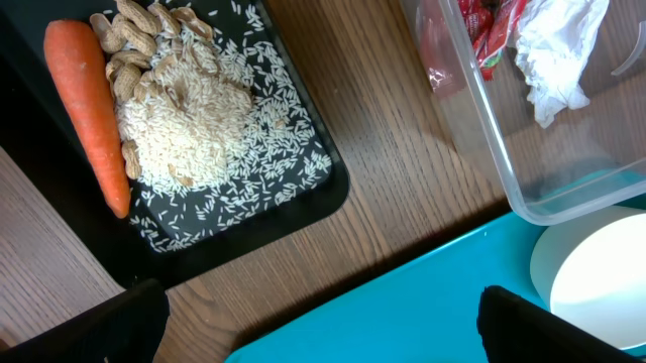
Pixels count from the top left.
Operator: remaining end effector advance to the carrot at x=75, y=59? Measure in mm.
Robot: About 140 millimetres.
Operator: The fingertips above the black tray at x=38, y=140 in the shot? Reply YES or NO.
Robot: NO.
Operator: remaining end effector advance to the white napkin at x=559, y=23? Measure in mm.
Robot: About 156 millimetres.
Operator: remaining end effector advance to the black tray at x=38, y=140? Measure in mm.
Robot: About 143 millimetres.
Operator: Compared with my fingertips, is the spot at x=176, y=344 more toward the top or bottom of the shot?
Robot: Bottom.
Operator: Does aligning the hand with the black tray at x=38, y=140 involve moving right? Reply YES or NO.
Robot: NO.
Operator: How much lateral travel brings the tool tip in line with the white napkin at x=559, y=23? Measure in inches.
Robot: Right by 5.8 inches.
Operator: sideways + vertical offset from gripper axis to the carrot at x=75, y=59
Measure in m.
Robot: Left by 0.152 metres, then up by 0.052 metres.
